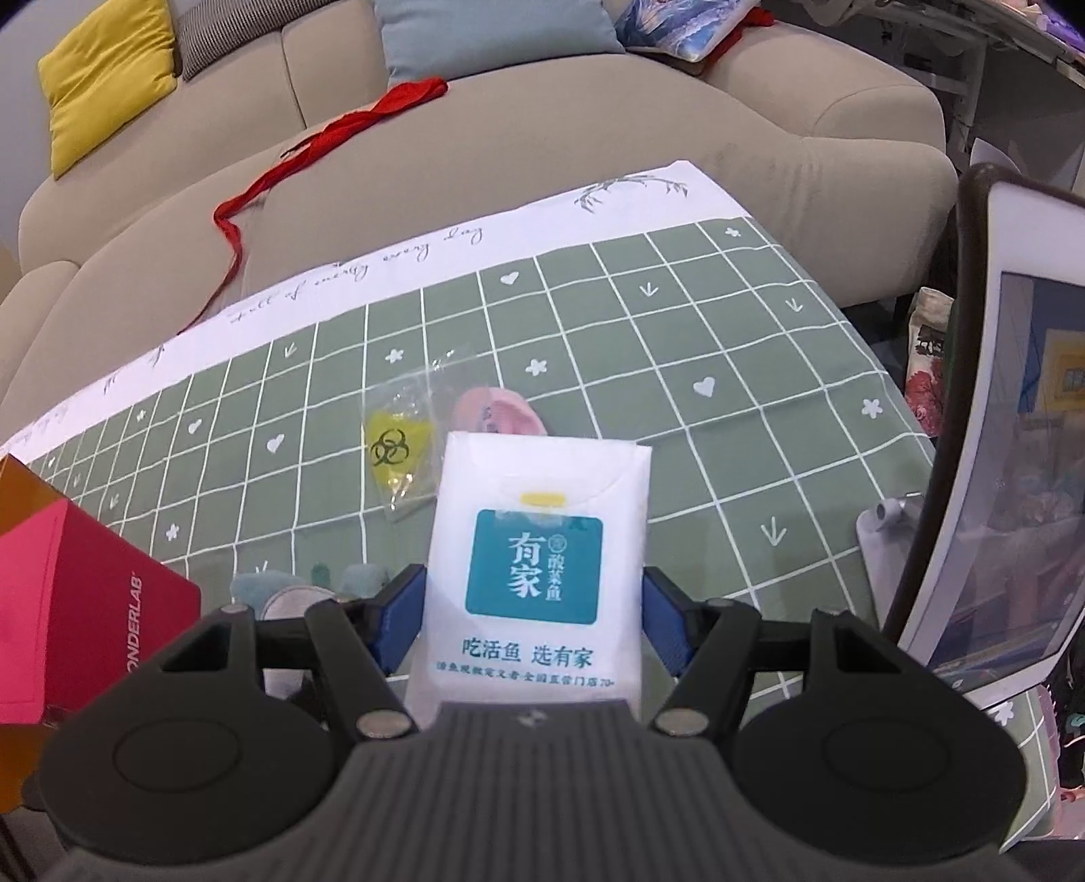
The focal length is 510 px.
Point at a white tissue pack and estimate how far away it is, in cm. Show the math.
Pixel: (536, 549)
Edges: (427, 578), (641, 587)
Apparent size = sqrt((641 - 427)**2 + (587 - 578)**2) = 214 px
Actual size ~ 6.0 cm
Distance from the camera = focal length * actual size / apparent size = 510 * 6.0 / 214 = 14.3 cm
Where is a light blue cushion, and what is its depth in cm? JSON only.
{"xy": [431, 38], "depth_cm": 64.9}
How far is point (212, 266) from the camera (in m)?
0.52
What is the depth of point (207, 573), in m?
0.27
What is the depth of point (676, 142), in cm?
47.8
